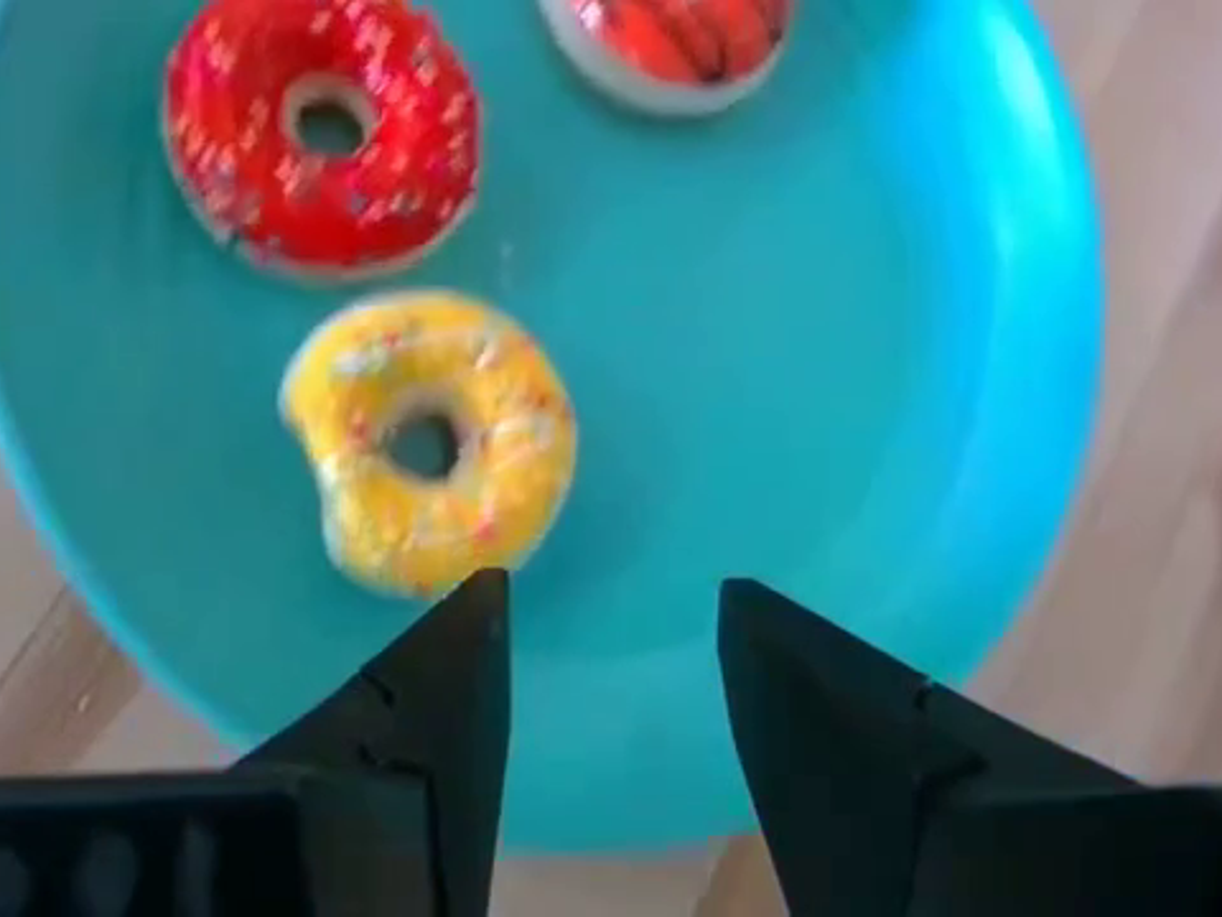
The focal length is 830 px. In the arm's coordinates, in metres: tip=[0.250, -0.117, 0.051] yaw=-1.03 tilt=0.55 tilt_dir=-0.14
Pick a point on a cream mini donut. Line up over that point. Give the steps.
Cream mini donut: pixel (418, 355)
Spot straight below the gripper: (542, 591)
Error right in the picture ≈ -0.024 m
Error up in the picture ≈ 0.036 m
Picture right, in the arm's axes = (cos(yaw), sin(yaw)) = (cos(-1.03), sin(-1.03)) = (0.515, -0.857)
Picture up, in the arm's axes = (-sin(yaw), cos(yaw)) = (0.857, 0.515)
Move = error right * picture right + error up * picture up = -0.024 * (0.515, -0.857) + 0.036 * (0.857, 0.515) = (0.018, 0.039) m
New position = tip + move = (0.250, -0.117) + (0.018, 0.039) = (0.268, -0.078) m
Distance to move = sqrt(0.018^2 + 0.039^2) = 0.043 m
Lined up to begin with (within 0.02 m)? 0.043 >= 0.02, so no
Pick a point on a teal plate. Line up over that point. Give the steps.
Teal plate: pixel (795, 271)
Spot straight below the gripper: (542, 591)
Error right in the picture ≈ 0.051 m
Error up in the picture ≈ 0.060 m
Picture right, in the arm's axes = (cos(yaw), sin(yaw)) = (cos(-1.03), sin(-1.03)) = (0.515, -0.857)
Picture up, in the arm's axes = (-sin(yaw), cos(yaw)) = (0.857, 0.515)
Move = error right * picture right + error up * picture up = 0.051 * (0.515, -0.857) + 0.060 * (0.857, 0.515) = (0.078, -0.013) m
New position = tip + move = (0.250, -0.117) + (0.078, -0.013) = (0.328, -0.130) m
Distance to move = sqrt(0.078^2 + (-0.013)^2) = 0.079 m
Lined up to begin with (within 0.02 m)? 0.079 >= 0.02, so no
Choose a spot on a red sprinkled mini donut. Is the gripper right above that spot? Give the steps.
Red sprinkled mini donut: pixel (332, 215)
Spot straight below the gripper: (542, 591)
Error right in the picture ≈ -0.036 m
Error up in the picture ≈ 0.058 m
Picture right, in the arm's axes = (cos(yaw), sin(yaw)) = (cos(-1.03), sin(-1.03)) = (0.515, -0.857)
Picture up, in the arm's axes = (-sin(yaw), cos(yaw)) = (0.857, 0.515)
Move = error right * picture right + error up * picture up = -0.036 * (0.515, -0.857) + 0.058 * (0.857, 0.515) = (0.031, 0.061) m
New position = tip + move = (0.250, -0.117) + (0.031, 0.061) = (0.281, -0.056) m
Distance to move = sqrt(0.031^2 + 0.061^2) = 0.068 m
Lined up (within 0.02 m)? 0.068 >= 0.02, so no
